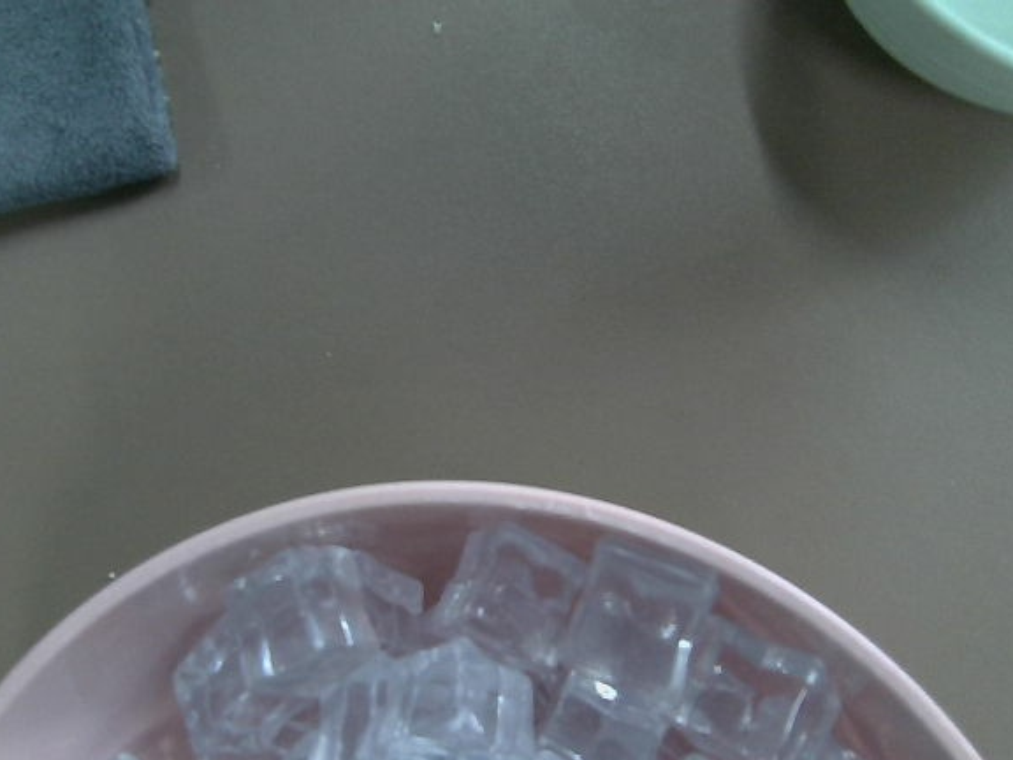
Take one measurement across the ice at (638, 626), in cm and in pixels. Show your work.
Actual span ≈ 2.2 cm
Edges: (577, 605), (690, 645)
Span in pixels = sqrt((690 - 577)^2 + (645 - 605)^2) = 120 px
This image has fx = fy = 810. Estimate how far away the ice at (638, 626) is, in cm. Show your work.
Distance = focal length * actual span / span in pixels = 810 * 2.2 / 120 = 14.9 cm
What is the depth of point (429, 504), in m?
0.132
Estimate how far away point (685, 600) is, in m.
0.146
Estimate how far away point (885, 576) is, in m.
0.217
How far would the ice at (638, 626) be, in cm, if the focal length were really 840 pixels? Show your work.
Distance = focal length * actual span / span in pixels = 840 * 2.2 / 120 = 15.4 cm
